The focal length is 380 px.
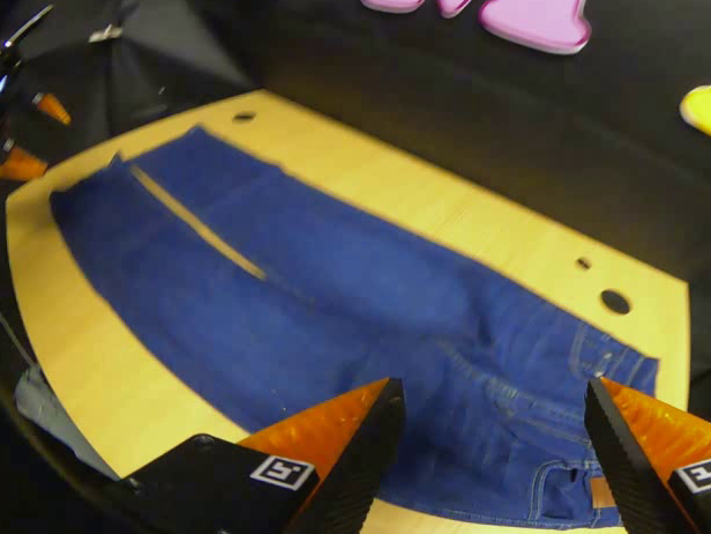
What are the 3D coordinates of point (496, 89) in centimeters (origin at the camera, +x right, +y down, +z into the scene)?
(16.7, -26.0, 39.8)

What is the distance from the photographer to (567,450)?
29.0 cm

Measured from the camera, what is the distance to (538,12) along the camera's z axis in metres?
0.288

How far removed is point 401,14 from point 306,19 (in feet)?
0.671

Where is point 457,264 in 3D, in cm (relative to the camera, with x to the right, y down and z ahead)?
(13.8, -0.4, 48.6)

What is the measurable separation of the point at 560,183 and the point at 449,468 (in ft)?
1.446

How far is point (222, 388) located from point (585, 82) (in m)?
0.564

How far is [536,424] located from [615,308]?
27.9cm

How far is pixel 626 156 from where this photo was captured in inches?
13.72

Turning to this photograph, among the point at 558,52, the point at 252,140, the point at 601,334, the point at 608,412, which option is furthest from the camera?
the point at 252,140

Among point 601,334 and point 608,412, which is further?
point 601,334

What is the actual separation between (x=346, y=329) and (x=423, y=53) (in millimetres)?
423

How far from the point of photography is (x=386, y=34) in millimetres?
446

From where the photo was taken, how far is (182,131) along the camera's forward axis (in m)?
0.731

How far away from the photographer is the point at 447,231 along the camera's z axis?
1.869 ft

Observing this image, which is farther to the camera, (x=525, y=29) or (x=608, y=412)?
(x=525, y=29)

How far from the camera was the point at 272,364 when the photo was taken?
0.382 meters

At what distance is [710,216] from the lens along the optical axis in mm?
317

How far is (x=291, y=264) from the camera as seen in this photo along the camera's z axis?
48.7 cm

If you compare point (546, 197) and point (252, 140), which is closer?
point (546, 197)

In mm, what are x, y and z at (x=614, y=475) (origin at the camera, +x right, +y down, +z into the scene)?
(67, 77, 75)

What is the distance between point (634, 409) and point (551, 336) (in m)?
0.345

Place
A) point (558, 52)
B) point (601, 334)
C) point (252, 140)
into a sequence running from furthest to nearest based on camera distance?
point (252, 140) → point (601, 334) → point (558, 52)
